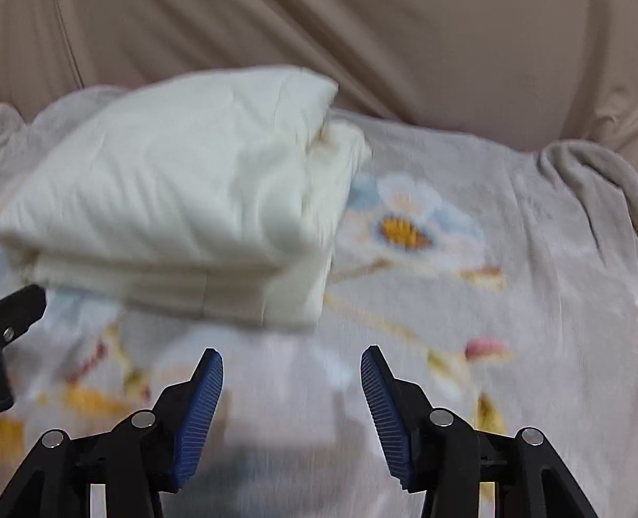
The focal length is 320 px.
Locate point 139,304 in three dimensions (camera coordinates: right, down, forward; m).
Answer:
(-0.117, 0.029, 0.186)

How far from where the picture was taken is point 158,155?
14.3cm

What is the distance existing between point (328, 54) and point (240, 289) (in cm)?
43.7

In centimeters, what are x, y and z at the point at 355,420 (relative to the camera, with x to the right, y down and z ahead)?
(2.0, 8.3, 15.2)

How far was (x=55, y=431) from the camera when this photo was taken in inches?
2.12

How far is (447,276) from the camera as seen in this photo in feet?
0.836

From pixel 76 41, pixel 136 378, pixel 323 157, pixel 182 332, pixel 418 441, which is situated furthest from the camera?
pixel 76 41

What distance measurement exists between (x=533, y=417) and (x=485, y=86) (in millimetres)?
512

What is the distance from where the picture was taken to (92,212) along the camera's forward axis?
0.442ft

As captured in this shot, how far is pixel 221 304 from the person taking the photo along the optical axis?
0.582ft

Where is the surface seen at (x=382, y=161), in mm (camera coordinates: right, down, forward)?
(78, -118, 376)

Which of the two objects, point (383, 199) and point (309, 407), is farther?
point (383, 199)

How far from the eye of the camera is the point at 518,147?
1.678 feet

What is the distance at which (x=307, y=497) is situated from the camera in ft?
0.379

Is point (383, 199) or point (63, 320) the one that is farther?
point (383, 199)

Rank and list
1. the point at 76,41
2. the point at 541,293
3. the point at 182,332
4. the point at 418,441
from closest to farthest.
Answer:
the point at 418,441 < the point at 182,332 < the point at 541,293 < the point at 76,41

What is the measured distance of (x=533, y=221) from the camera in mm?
335

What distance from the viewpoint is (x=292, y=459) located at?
131mm

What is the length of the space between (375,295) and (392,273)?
30mm

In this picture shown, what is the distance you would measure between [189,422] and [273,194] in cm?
8.6

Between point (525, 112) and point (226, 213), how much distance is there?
0.597 meters

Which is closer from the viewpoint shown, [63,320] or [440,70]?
[63,320]

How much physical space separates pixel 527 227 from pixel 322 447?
1.097 ft
